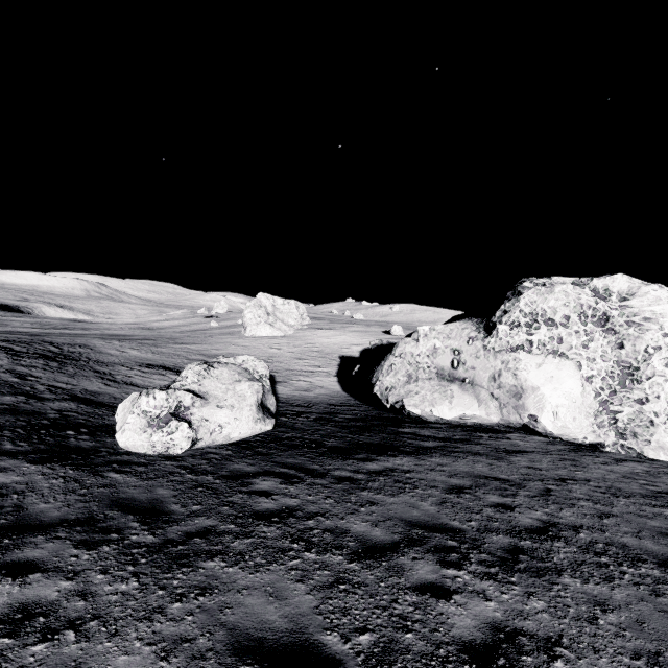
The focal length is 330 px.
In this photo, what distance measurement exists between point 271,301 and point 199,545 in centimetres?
6521

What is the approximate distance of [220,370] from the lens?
41.7 ft

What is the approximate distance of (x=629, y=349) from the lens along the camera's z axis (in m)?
12.6

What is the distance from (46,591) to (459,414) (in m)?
14.5

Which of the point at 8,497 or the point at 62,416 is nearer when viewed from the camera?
the point at 8,497

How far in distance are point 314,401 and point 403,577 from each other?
1844cm

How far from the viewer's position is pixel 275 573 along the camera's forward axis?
5.02 meters

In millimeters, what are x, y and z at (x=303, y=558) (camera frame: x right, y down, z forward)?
(-503, 3672, 5453)

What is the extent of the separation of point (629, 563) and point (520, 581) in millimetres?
2703

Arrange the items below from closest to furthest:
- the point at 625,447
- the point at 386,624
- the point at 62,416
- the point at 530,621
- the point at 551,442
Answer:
1. the point at 386,624
2. the point at 530,621
3. the point at 62,416
4. the point at 625,447
5. the point at 551,442

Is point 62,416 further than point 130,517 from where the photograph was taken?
Yes

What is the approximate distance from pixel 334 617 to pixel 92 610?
2941 millimetres

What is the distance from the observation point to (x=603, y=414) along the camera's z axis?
1320 centimetres

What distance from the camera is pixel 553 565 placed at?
19.6ft

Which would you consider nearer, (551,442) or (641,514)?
(641,514)

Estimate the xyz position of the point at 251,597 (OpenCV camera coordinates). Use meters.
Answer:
(-1.11, 3.54, 4.48)

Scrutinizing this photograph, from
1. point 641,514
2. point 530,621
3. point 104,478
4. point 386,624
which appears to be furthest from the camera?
point 641,514

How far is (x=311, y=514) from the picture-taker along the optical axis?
695 centimetres

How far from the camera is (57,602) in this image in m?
4.04

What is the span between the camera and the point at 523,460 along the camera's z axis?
1208cm

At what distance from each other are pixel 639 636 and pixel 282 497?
6138 millimetres

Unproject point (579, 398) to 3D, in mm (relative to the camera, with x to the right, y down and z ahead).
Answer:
(9533, 2489, 12953)

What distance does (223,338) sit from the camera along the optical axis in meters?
52.5
